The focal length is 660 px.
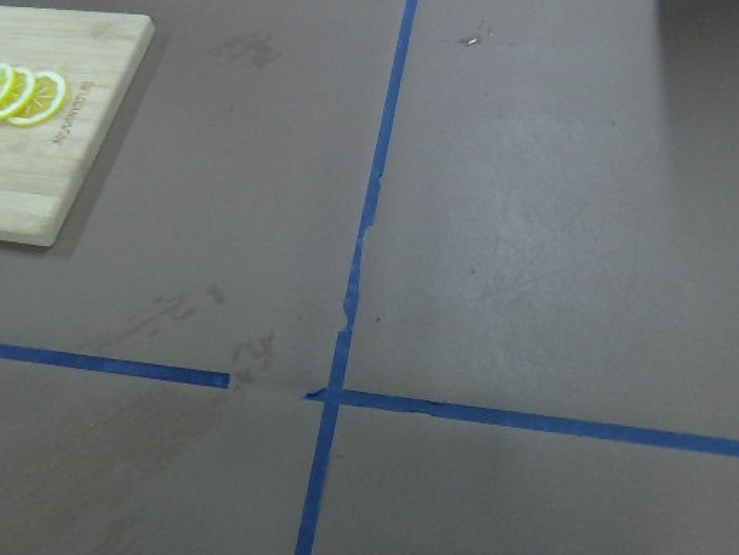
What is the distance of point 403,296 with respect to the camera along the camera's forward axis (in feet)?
1.505

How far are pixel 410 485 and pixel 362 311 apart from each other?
0.120 m

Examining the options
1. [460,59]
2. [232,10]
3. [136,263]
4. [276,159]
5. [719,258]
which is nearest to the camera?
[719,258]

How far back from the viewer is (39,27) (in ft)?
1.941

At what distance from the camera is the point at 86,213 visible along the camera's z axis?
1.681ft

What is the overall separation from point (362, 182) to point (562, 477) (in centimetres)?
25.1

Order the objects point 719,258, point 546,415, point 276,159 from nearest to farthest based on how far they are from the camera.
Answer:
point 546,415, point 719,258, point 276,159

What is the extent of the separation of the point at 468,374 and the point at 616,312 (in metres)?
0.107

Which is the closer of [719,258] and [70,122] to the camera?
[719,258]

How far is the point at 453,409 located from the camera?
0.419 metres

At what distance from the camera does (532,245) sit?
18.54 inches

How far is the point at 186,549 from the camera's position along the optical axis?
1.279 ft

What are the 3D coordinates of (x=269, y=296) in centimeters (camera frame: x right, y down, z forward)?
(-7.1, 1.4, 46.6)

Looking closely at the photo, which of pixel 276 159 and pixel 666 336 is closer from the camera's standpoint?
pixel 666 336

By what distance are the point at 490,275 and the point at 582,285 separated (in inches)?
2.39

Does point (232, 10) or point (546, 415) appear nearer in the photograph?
point (546, 415)

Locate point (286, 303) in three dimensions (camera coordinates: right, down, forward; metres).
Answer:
(-0.058, 0.019, 0.463)

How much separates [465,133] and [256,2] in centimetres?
24.7

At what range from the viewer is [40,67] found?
0.567 m

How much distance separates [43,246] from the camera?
50.0 centimetres

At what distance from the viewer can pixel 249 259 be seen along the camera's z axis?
482mm

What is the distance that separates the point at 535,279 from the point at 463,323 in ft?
0.196

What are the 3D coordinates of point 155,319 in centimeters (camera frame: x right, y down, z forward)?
(-15.2, 3.0, 46.4)
